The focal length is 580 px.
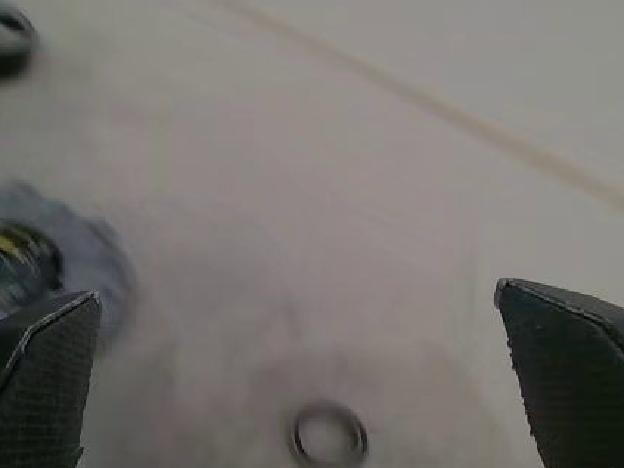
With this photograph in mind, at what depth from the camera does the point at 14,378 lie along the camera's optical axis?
63 millimetres

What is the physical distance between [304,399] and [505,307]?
7.7 cm

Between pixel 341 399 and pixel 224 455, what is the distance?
0.125ft

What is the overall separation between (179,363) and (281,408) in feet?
0.102

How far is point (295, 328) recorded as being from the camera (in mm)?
181

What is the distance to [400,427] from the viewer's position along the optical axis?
0.161 metres

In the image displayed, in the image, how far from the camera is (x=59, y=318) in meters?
0.080

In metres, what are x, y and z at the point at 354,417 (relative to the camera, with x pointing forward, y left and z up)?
(0.161, -0.012, -0.051)

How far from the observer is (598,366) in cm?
7.6

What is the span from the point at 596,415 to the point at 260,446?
93mm

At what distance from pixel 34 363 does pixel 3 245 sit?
9.5 centimetres

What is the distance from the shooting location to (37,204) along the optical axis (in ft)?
0.554

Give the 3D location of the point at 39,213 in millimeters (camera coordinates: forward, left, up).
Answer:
(165, 80, 6)

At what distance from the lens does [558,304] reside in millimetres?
87

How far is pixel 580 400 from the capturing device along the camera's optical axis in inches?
3.13

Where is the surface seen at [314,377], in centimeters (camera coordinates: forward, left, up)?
(16.9, -0.1, -4.2)

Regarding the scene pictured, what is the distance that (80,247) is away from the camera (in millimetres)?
161
